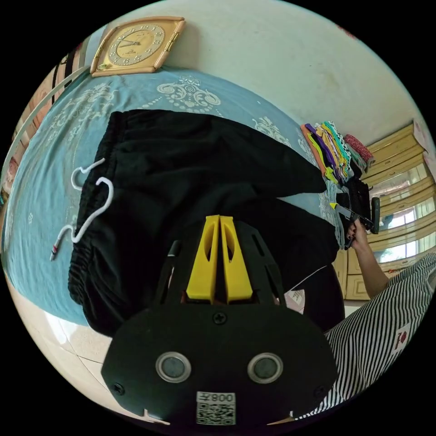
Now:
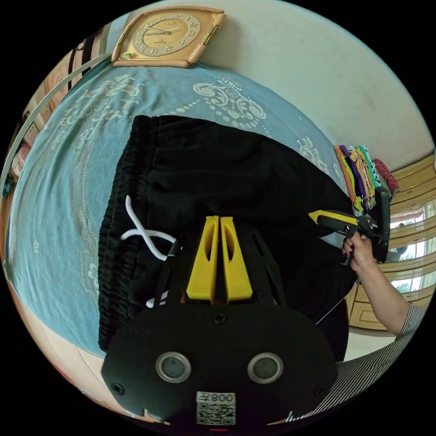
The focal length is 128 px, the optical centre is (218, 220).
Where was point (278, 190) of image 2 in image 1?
[227, 153]
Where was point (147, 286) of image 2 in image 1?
[111, 213]
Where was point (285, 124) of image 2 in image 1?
[240, 107]
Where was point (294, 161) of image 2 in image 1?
[244, 133]
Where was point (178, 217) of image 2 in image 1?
[137, 166]
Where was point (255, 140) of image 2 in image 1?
[204, 118]
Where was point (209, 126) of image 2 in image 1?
[166, 113]
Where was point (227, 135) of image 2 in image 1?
[180, 117]
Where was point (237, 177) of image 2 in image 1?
[185, 142]
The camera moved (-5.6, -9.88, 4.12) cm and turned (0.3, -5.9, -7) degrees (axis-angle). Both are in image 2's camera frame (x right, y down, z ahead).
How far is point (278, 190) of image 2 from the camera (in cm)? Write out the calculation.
In image 1: (227, 153)
Lens distortion: too large to triangulate
Estimated depth ≈ 25.2 cm
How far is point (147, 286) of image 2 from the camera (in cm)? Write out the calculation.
In image 1: (111, 213)
Lens distortion: too large to triangulate
Estimated depth ≈ 11.6 cm
